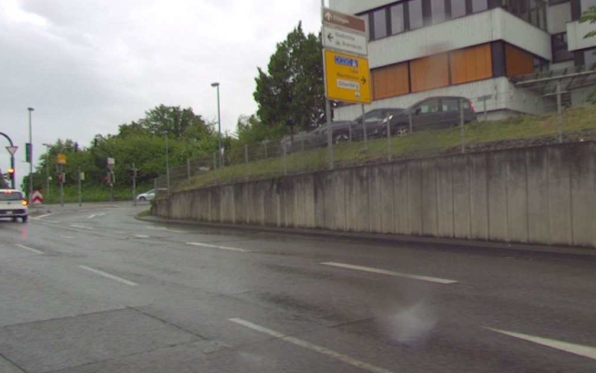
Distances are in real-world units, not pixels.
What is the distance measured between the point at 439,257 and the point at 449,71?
16.6m

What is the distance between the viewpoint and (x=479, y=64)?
87.1 ft

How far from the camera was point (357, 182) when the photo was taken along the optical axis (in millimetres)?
15961

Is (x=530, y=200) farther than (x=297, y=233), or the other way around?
(x=297, y=233)

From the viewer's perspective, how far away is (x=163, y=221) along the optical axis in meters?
27.6

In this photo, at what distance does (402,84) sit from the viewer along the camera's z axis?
29816mm

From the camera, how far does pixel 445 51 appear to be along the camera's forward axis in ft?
91.1

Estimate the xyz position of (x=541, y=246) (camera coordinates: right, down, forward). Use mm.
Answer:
(4885, 1175, 11214)

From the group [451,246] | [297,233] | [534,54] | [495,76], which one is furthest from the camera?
[534,54]

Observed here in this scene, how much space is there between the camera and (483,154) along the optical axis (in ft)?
40.5

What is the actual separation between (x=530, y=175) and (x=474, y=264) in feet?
7.93

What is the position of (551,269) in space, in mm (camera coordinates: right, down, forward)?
(4975, 1606, 10947)

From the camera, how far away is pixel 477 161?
492 inches

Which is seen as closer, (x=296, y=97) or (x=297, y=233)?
(x=297, y=233)

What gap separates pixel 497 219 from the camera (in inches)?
474

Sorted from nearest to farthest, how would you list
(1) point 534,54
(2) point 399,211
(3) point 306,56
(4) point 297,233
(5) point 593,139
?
(5) point 593,139
(2) point 399,211
(4) point 297,233
(1) point 534,54
(3) point 306,56

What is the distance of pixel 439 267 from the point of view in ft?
43.8

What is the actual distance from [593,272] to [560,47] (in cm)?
2323

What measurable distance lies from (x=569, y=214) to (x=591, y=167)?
3.18 ft

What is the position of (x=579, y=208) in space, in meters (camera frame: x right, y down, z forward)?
(5.36, 0.42, 10.49)

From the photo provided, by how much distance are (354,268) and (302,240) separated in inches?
69.9

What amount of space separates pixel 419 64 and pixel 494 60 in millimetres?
4216

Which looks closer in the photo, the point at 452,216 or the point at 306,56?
the point at 452,216
